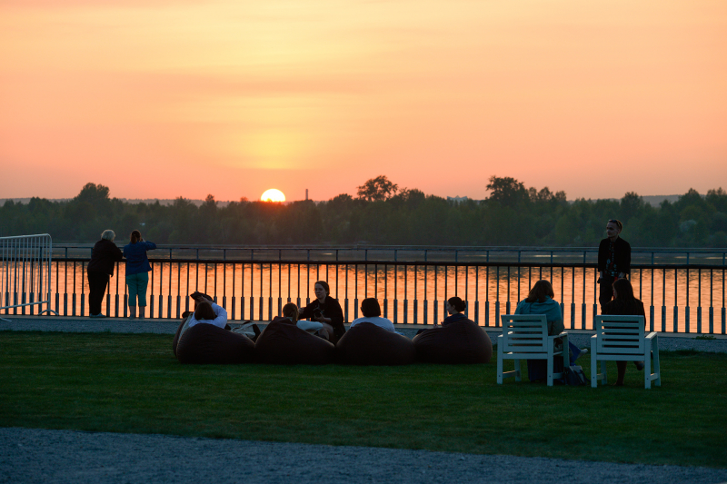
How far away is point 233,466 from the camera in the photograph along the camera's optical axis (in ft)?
30.6

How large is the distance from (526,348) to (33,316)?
14343 millimetres

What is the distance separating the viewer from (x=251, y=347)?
17.8m

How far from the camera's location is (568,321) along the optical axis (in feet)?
161

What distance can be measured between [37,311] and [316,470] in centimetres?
2244

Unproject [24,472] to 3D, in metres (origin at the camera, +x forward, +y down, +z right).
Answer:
(9.01, 1.28, -1.88)

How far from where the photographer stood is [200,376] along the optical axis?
15.8 m

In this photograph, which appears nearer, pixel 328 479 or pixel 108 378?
pixel 328 479

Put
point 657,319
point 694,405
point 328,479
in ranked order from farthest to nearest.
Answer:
point 657,319 → point 694,405 → point 328,479

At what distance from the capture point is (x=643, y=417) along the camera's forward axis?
12055mm

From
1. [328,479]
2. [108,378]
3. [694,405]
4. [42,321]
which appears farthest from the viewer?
[42,321]

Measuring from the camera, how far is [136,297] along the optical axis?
31047 mm

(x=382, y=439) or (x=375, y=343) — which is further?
(x=375, y=343)

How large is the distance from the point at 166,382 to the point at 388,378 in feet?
7.20

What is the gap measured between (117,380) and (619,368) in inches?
184

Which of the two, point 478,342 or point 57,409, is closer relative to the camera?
point 57,409

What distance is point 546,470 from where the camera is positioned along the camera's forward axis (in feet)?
30.0

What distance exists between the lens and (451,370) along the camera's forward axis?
16844 millimetres

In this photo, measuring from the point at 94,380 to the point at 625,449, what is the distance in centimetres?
646

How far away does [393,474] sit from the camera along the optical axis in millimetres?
9000

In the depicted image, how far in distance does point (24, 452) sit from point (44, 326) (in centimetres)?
1534

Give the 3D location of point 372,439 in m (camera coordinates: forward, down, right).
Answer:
(10.62, 1.29, 0.06)

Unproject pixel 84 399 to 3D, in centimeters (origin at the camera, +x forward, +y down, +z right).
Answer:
(1324, 128, -226)
